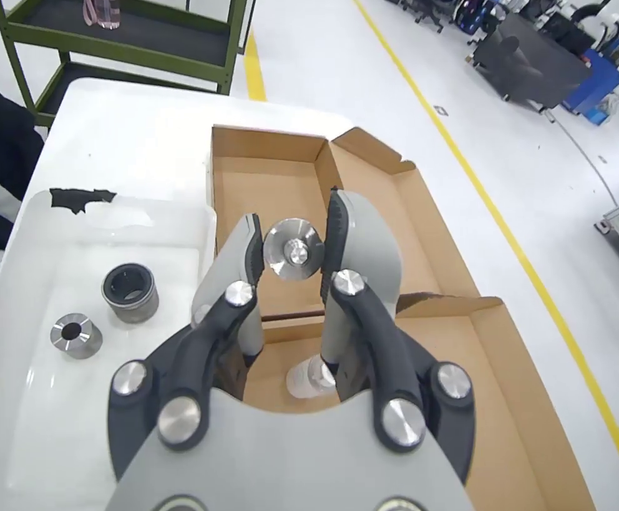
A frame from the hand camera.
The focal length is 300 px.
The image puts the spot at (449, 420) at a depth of 0.07 m.
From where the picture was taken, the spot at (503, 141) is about 2.23 m away.
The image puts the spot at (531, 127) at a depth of 2.58 m.
